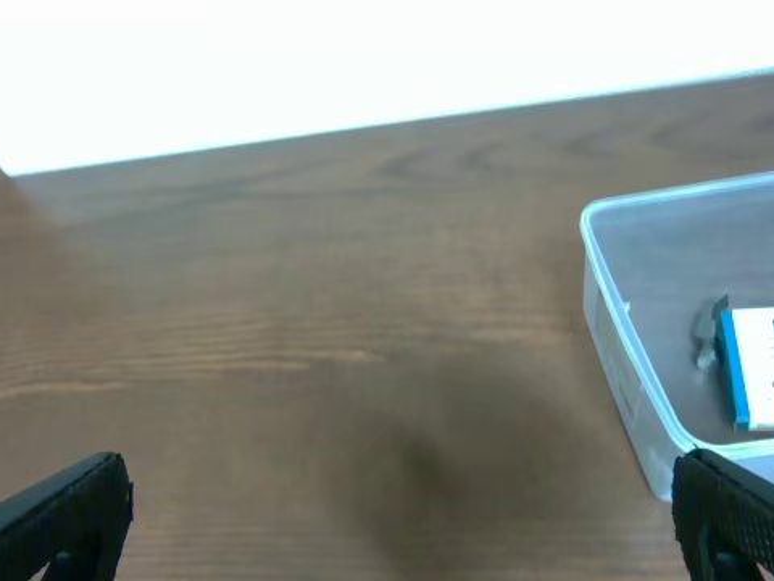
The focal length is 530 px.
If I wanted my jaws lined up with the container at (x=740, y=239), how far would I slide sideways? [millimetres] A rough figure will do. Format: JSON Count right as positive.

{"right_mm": 245}

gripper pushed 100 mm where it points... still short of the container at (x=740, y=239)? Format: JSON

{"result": true}

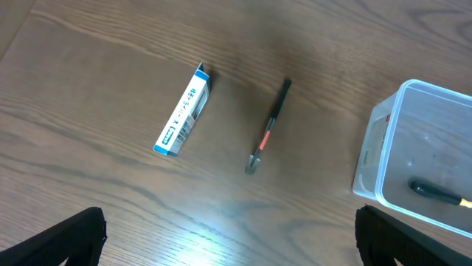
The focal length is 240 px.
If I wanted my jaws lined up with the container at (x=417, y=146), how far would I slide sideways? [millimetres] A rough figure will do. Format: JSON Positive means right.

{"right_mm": 314}

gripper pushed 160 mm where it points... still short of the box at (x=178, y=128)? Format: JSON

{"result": true}

